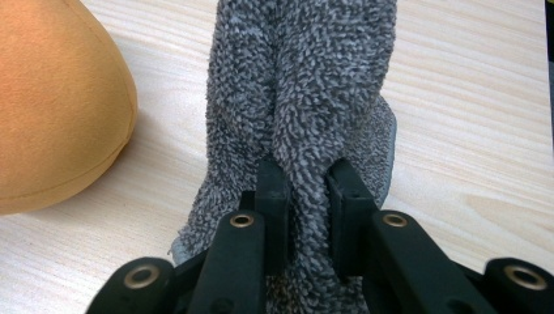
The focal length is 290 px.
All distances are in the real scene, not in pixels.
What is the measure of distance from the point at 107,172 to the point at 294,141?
0.138 m

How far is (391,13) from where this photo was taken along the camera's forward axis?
8.1 cm

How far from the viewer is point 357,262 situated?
78 millimetres

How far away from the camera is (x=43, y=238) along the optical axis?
15.5 centimetres

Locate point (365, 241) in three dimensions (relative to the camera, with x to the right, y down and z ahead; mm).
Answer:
(24, 22, 75)

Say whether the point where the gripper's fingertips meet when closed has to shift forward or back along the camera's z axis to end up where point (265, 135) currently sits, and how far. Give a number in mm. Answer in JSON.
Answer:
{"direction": "back", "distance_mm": 19}

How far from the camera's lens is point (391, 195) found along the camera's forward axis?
175 mm

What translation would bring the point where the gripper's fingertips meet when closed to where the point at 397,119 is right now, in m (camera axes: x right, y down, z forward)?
(0.075, -0.032, 0.083)

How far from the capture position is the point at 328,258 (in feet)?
0.268

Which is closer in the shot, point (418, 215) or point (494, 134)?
point (418, 215)

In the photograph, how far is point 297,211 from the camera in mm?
85

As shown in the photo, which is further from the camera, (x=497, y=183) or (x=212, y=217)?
(x=497, y=183)

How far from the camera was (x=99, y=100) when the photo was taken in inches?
5.19

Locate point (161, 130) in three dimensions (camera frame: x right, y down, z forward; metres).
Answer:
(-0.074, -0.017, 0.183)

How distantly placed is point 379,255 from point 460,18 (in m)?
0.257

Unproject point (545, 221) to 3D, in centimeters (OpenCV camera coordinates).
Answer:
(16.5, 4.0, 17.4)

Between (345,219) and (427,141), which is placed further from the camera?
(427,141)

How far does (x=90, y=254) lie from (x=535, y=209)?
0.264 m

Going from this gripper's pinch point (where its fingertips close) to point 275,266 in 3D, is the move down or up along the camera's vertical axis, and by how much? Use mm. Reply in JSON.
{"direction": "down", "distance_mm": 23}

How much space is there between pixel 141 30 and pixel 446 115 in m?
0.231

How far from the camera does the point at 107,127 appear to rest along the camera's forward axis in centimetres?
13.9

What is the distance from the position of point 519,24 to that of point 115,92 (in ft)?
1.019

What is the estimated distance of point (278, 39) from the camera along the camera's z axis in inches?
3.47

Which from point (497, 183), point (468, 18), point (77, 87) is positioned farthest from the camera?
point (468, 18)

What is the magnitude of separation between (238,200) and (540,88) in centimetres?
25.1

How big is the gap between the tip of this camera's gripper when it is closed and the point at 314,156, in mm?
28

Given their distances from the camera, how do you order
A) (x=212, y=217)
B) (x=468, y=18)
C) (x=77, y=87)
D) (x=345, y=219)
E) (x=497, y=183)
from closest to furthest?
(x=345, y=219)
(x=212, y=217)
(x=77, y=87)
(x=497, y=183)
(x=468, y=18)
